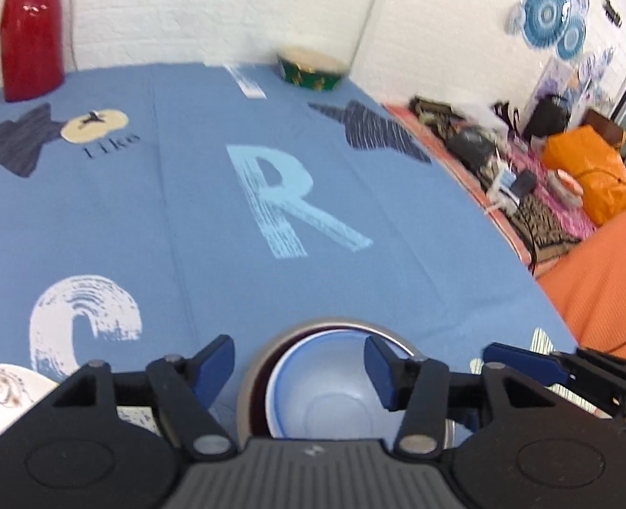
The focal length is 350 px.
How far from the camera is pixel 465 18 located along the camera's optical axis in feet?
2.512

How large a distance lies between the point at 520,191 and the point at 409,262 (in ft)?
1.709

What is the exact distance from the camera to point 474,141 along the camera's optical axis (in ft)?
2.613

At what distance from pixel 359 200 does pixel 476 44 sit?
2.741ft

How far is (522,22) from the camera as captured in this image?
811 mm

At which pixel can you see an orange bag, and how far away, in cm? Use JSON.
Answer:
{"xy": [589, 175], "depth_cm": 87.0}

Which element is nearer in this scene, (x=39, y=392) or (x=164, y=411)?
(x=164, y=411)

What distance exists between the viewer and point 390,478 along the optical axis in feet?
0.157

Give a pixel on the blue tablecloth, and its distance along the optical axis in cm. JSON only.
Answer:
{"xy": [212, 227], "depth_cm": 33.6}

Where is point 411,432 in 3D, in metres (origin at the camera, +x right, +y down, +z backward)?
(0.020, 0.036, -0.062)

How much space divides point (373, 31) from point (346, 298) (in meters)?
0.734

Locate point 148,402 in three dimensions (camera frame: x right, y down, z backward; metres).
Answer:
(-0.047, 0.042, -0.086)

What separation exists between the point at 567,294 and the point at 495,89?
76.1cm

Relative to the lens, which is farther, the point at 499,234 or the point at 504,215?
the point at 504,215

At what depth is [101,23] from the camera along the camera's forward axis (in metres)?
0.493

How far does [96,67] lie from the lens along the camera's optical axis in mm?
557

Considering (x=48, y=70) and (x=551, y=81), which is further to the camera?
(x=551, y=81)

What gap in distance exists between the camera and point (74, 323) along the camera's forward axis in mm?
229

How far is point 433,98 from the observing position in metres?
0.971

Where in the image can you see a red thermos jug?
(31, 24)

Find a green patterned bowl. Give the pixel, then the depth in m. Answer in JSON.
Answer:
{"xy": [312, 69], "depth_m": 0.617}

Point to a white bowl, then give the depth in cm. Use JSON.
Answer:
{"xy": [320, 382], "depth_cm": 24.7}

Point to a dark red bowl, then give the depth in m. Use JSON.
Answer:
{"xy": [254, 396], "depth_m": 0.193}
